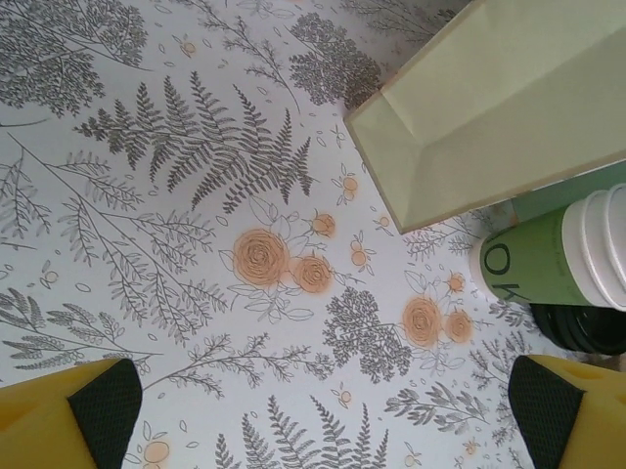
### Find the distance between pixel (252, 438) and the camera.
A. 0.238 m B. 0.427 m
A

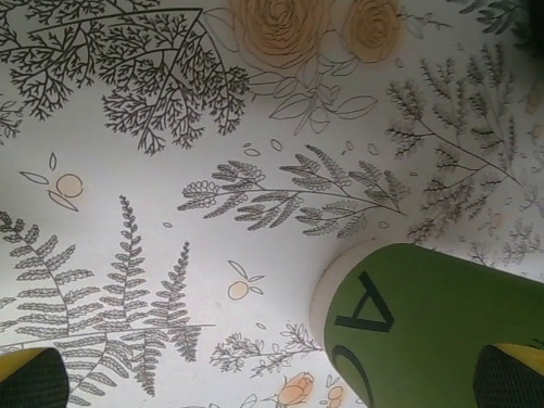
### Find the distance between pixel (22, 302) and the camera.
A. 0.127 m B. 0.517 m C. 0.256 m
A

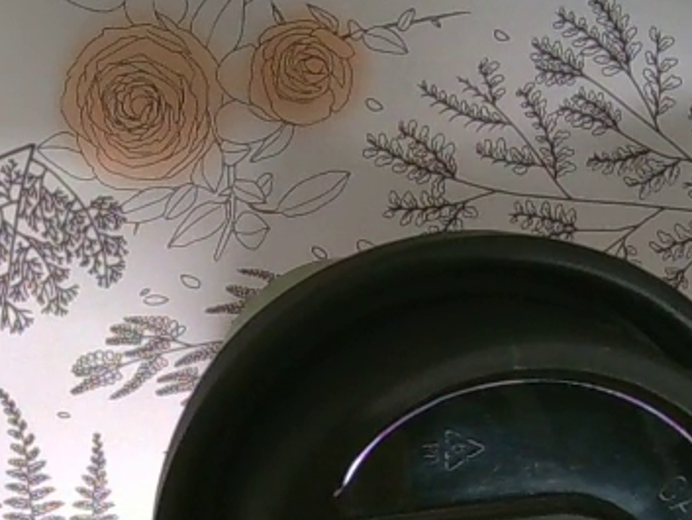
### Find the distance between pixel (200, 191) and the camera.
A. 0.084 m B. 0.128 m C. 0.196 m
C

